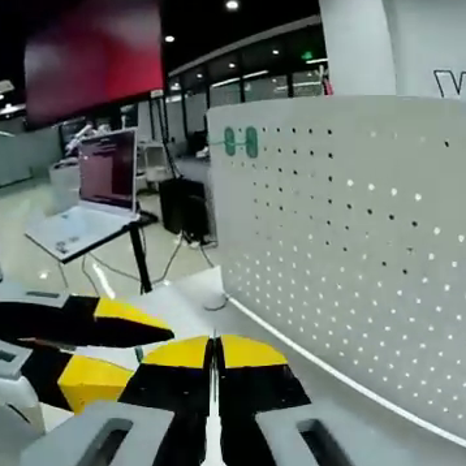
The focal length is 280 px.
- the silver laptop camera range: 78.2 cm
